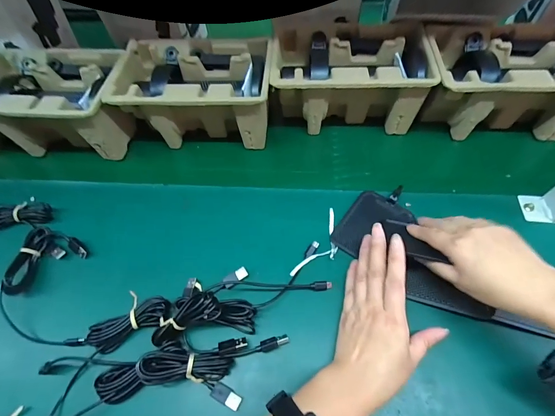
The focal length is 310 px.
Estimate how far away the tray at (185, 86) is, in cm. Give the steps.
Endpoints: (101, 96), (268, 95)
Actual size ≈ 26.2 cm
Size in the image = √((268 − 101)² + (96 − 95)²) = 167 px
Distance from the camera = focal length × actual size ÷ size in the image = 310 × 26.2 ÷ 167 = 48.6 cm
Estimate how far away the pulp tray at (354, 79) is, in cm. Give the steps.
Endpoints: (269, 79), (440, 77)
Actual size ≈ 27.2 cm
Size in the image = √((440 − 269)² + (79 − 77)²) = 171 px
Distance from the camera = focal length × actual size ÷ size in the image = 310 × 27.2 ÷ 171 = 49.3 cm
